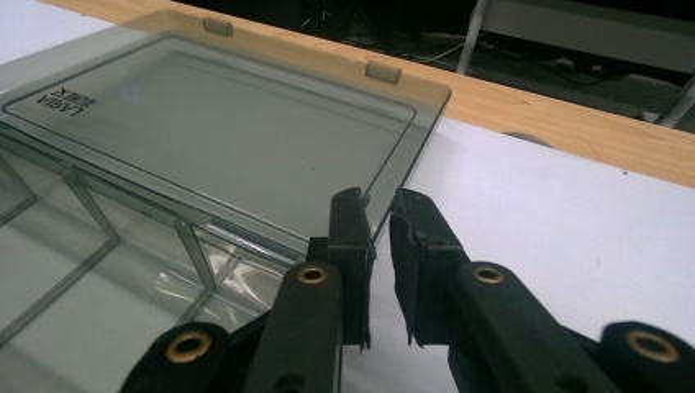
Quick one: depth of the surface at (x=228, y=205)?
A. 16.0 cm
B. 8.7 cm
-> A
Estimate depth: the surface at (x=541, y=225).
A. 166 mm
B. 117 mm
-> A
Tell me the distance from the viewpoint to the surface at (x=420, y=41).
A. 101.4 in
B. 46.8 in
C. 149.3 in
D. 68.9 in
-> D
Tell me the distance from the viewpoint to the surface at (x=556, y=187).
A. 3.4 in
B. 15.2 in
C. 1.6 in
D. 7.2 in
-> D
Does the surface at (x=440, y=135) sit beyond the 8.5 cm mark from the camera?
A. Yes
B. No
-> A
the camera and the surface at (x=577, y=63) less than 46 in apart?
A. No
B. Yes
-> A
